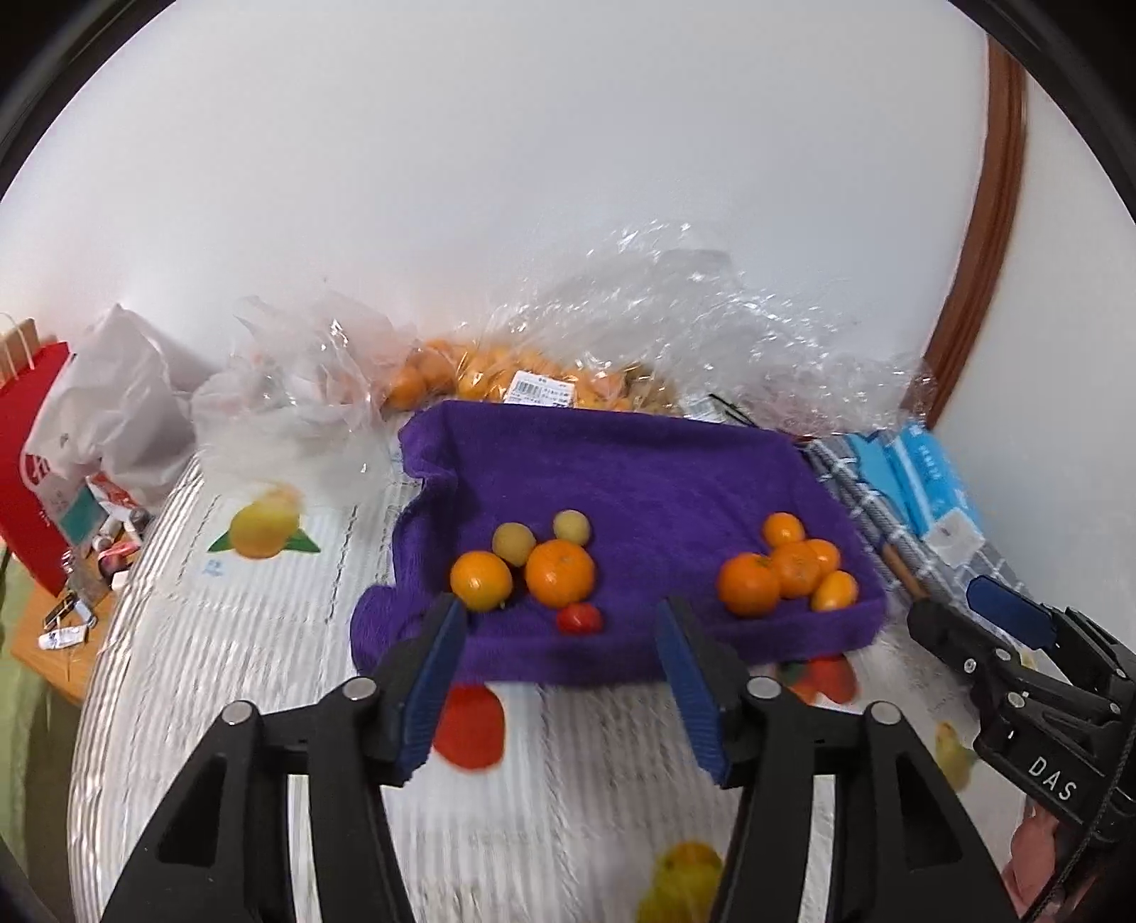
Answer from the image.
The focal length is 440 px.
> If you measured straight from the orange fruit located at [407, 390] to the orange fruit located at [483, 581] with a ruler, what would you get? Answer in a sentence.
It's about 8.5 in.
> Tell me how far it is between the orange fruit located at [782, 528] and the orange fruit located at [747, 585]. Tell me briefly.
Around 3.2 in, point to point.
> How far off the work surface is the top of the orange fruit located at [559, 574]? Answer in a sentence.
It reaches 1.3 in.
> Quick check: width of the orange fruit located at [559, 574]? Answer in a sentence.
It's about 1.6 in across.
